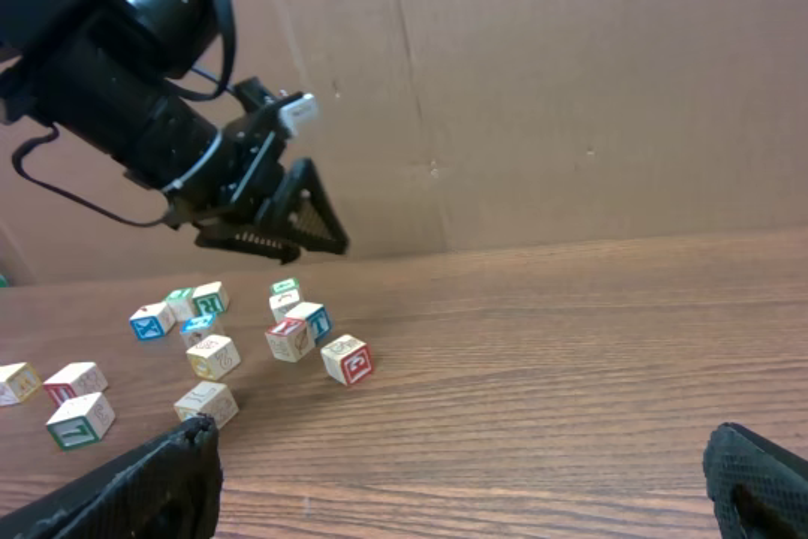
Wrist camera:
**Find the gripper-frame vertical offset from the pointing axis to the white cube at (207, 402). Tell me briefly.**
Go 18.5 cm down.

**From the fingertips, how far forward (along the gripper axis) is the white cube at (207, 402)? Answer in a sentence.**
Ignoring sideways offset, the white cube at (207, 402) is ahead of the fingertips along the approach axis by 23.2 cm.

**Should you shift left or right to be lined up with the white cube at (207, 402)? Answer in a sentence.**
With respect to the fingers, the white cube at (207, 402) is located on the left.

